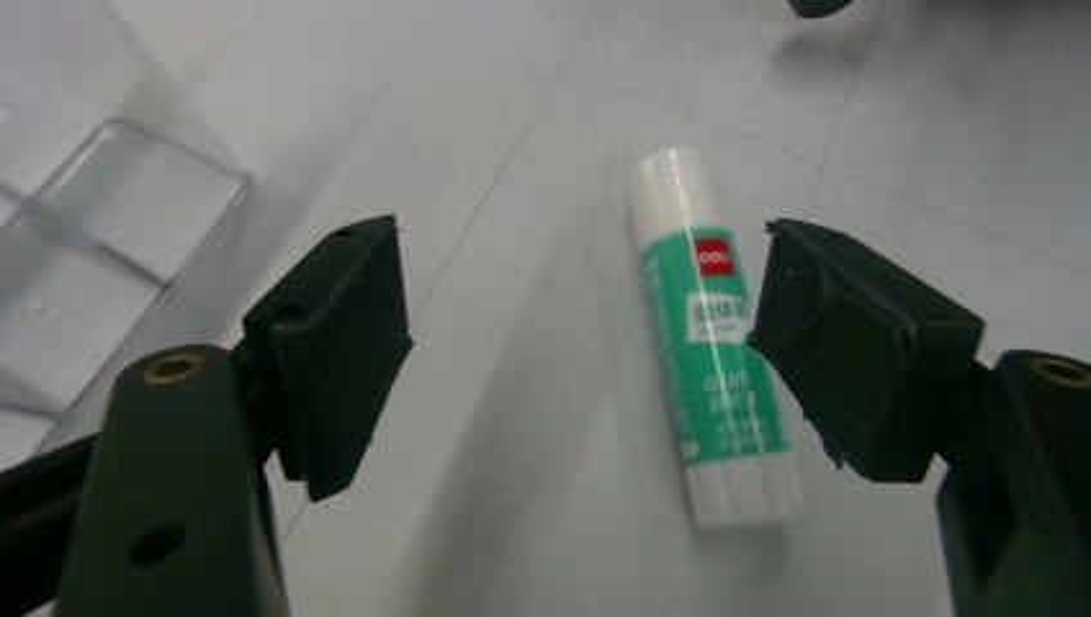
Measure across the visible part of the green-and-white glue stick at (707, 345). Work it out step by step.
True span ≈ 9.5 cm
Edges: (659, 152), (752, 524)
Span in pixels = √((752 − 659)² + (524 − 152)²) = 383 px
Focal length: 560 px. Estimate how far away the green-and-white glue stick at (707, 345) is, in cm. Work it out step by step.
Distance = focal length × true span ÷ span in pixels = 560 × 9.5 ÷ 383 = 13.9 cm
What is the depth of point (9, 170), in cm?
17.6
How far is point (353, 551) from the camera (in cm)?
14.0
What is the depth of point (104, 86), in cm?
18.8
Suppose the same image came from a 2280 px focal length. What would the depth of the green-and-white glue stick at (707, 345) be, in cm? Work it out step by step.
Distance = focal length × true span ÷ span in pixels = 2280 × 9.5 ÷ 383 = 56.6 cm
